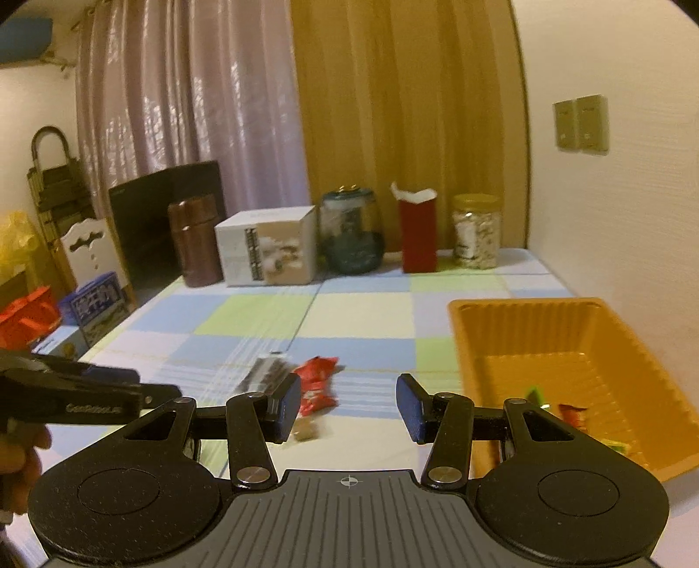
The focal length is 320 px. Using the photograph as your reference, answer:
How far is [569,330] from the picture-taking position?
0.34 metres

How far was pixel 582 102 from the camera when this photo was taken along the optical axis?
0.34 meters

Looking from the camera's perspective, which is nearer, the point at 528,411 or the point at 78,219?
the point at 528,411

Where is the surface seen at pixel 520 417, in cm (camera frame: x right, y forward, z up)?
(4.6, 7.6, -3.1)

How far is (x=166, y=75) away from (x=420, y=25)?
5.004ft

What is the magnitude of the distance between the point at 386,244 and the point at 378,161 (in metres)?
0.19

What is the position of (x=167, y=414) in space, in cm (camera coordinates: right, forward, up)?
(-5.1, 7.8, -3.1)

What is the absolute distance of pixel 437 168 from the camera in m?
0.65

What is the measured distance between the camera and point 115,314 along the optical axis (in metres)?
0.87

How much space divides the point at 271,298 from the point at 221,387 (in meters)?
0.25

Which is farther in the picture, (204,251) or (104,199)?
(104,199)

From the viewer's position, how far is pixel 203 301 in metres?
0.61

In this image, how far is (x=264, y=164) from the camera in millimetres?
1501

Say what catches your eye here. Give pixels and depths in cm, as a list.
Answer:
- orange plastic tray [524,337]: 35.4 cm

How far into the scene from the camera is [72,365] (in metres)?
0.19

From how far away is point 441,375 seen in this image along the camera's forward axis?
354 mm

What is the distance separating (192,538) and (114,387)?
16.5 centimetres

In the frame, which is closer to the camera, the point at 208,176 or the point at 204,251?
the point at 204,251
